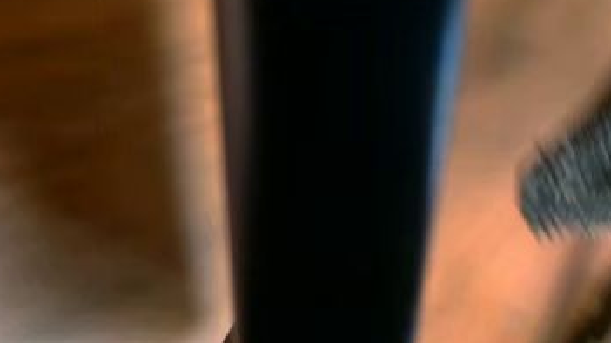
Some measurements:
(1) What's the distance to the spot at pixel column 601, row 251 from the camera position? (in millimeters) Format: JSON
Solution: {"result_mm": 437}
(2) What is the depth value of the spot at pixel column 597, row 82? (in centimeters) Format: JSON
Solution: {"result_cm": 31.3}
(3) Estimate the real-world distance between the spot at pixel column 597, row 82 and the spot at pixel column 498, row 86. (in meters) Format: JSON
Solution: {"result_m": 0.119}
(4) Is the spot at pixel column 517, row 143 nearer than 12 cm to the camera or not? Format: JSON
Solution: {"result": false}
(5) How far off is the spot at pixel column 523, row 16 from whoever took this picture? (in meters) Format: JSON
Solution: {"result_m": 0.225}
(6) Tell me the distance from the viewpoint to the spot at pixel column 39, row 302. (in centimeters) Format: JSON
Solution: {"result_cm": 12.1}
